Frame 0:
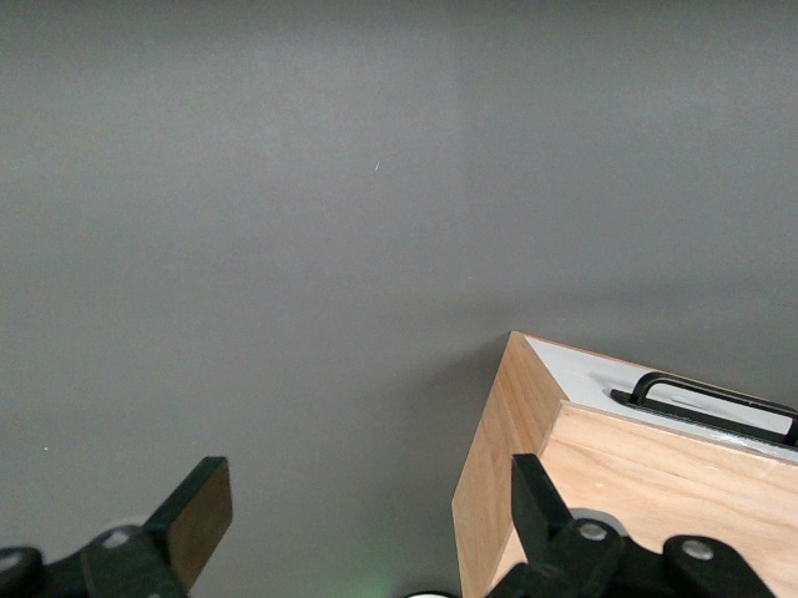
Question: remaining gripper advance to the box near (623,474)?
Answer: 23.6 centimeters

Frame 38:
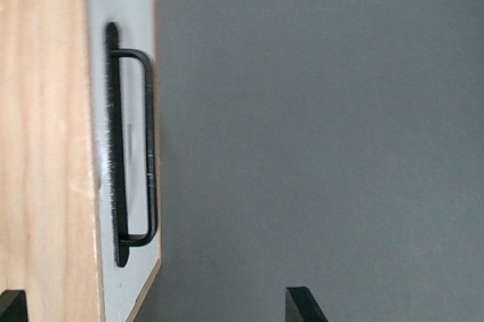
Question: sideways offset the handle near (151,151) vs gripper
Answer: Left by 1.9 centimeters

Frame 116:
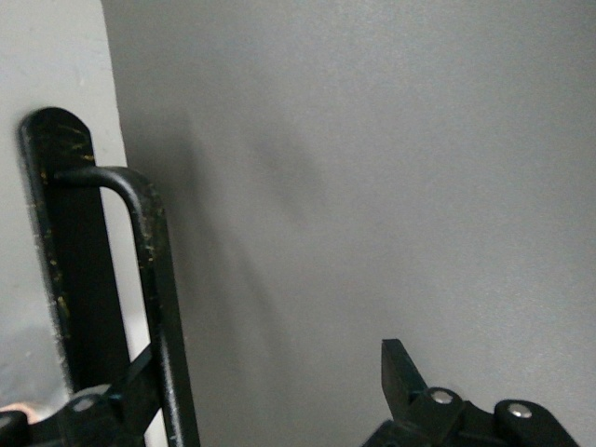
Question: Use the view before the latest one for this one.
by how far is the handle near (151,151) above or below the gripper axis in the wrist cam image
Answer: Up by 4.3 centimeters

